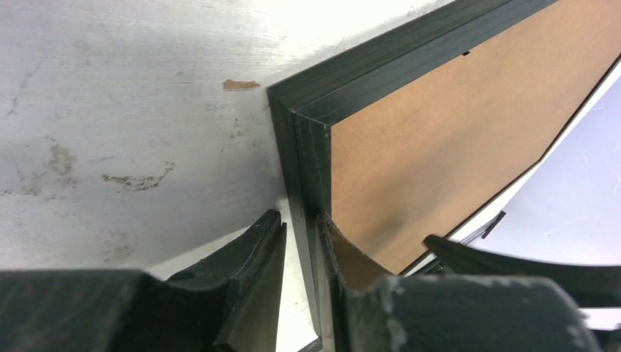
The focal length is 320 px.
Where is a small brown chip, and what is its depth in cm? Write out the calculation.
Pixel: (239, 85)
Endpoints: (222, 85), (260, 85)
Apparent size = 260 - 222 = 38 px
Actual size ≈ 1.2 cm
Distance from the camera = focal length × actual size / apparent size = 320 × 1.2 / 38 = 10.1 cm
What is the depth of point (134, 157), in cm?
8.9
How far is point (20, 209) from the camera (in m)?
0.079
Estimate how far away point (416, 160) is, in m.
0.194
